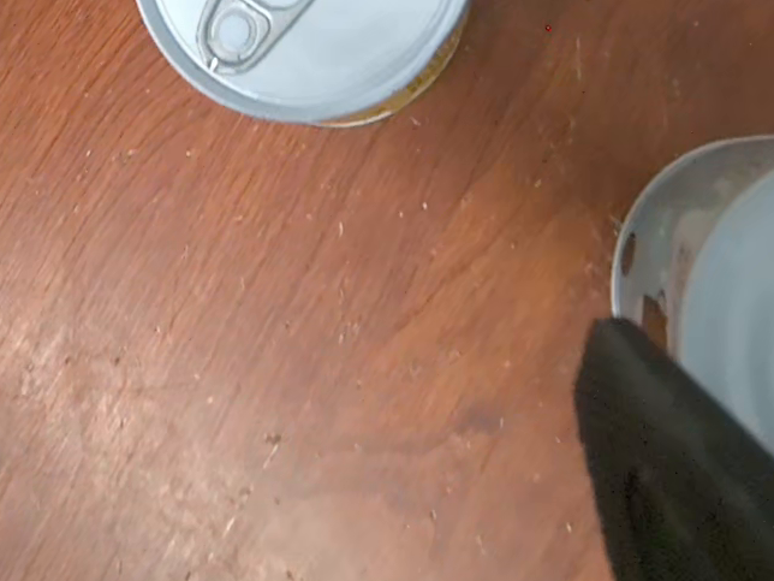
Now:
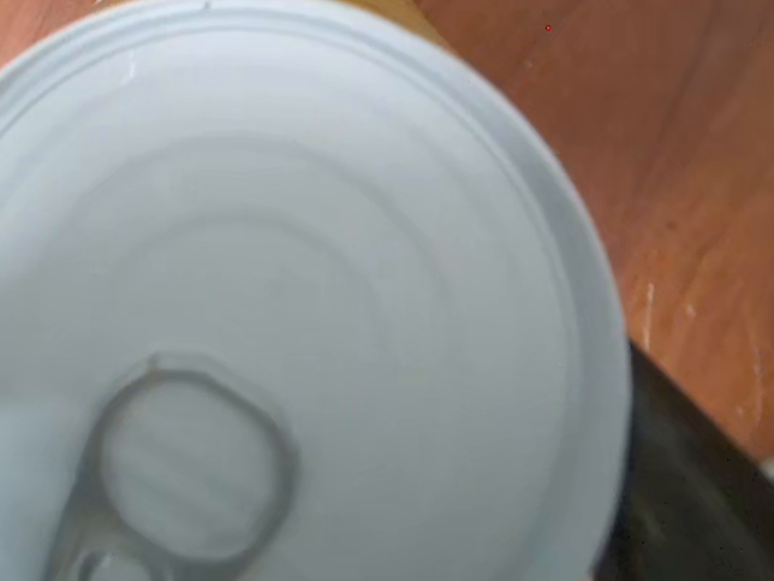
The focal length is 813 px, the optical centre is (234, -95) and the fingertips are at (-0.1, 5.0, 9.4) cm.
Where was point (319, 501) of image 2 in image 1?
out of view
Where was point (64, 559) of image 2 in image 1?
[212, 13]
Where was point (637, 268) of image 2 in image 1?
[566, 27]
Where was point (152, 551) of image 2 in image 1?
[253, 9]
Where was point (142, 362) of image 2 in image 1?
out of view
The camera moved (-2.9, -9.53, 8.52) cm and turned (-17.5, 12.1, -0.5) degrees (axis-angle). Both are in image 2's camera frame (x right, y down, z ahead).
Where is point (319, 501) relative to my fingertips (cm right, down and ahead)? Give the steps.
In image 1: out of view, so can't triangulate
Depth by eye: about 7.8 cm
Right of the camera: about 0.8 cm
Down from the camera: about 5.4 cm
Offset = (right, down, depth) - fingertips = (0.8, 5.4, 7.8) - (-0.1, 5.0, 9.4) = (0.9, 0.4, -1.6) cm
If I closed now, would that point be between the fingertips? yes
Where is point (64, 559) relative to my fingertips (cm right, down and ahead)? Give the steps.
In image 1: (212, 13)
Lens distortion: small
Without the rotation = (212, 13) rotated by (17.5, -12.1, 0.5) degrees = (35, -240)
Parallax in y = -240 - 559 = -799 px
Pixels from centre = -240 - (-95) = -145 px
Depth = (focal length * move down - pixels from centre * move ahead) / parallax = (813 * (-9.53) - (-145) * 8.52) / (-799) = (-7747.89 - (-1235.4)) / (-799) = -6512.49 / (-799) = 8.2 cm
Right of the camera: about -1.7 cm
Down from the camera: about 6.2 cm
Offset = (right, down, depth) - fingertips = (-1.7, 6.2, 8.2) - (-0.1, 5.0, 9.4) = (-1.6, 1.2, -1.2) cm
If I closed now, would that point be between the fingertips? yes
